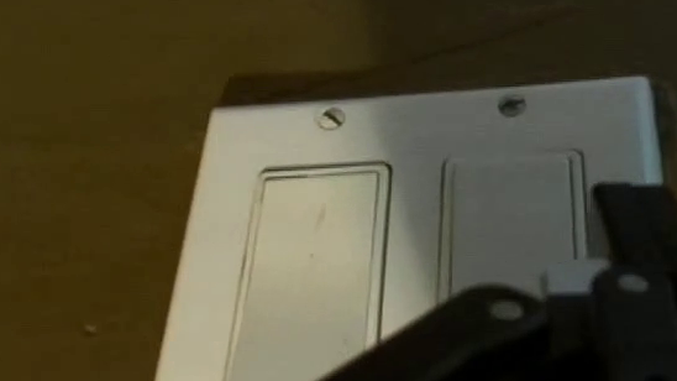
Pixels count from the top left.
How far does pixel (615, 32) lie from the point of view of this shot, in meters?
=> 0.227 m
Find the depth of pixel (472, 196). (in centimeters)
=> 20.1 cm
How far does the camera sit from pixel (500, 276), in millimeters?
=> 189 mm
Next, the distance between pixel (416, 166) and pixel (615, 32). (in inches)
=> 2.6 in
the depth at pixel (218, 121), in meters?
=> 0.235 m
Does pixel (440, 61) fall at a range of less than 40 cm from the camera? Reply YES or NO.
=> YES
